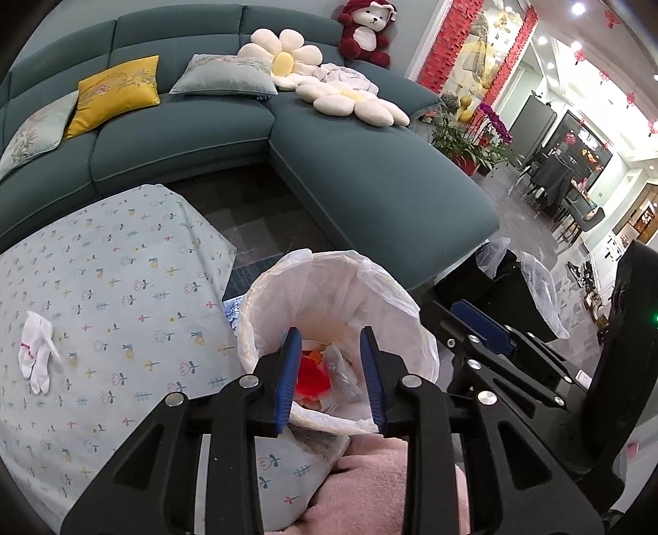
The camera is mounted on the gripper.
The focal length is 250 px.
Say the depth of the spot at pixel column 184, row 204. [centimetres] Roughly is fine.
42 centimetres
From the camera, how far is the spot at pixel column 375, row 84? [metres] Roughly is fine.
1.22 metres
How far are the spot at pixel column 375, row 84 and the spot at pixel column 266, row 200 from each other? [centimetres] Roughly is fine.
98 centimetres
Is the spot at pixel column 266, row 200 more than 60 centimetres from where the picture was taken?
yes
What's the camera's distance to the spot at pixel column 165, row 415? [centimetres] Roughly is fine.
6 centimetres
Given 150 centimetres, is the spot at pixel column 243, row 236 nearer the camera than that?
yes
